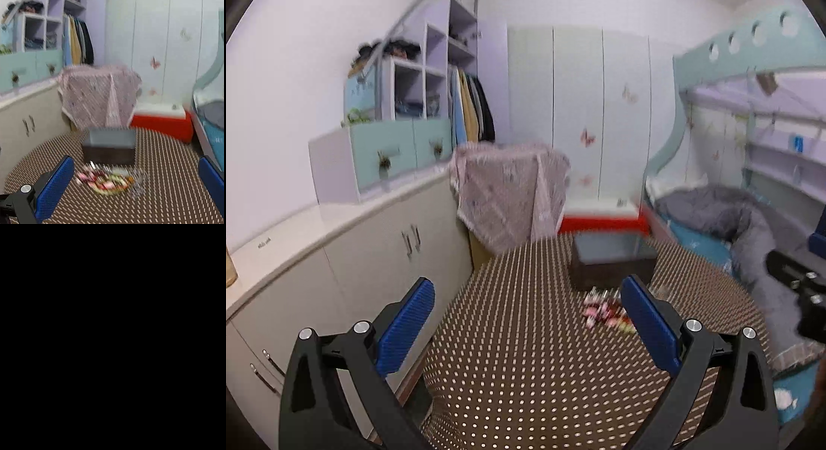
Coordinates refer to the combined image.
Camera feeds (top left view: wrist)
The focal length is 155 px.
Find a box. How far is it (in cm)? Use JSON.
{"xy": [109, 148], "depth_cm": 37.2}
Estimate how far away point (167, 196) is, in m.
0.30
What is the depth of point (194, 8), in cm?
139.5
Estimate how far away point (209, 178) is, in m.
0.09
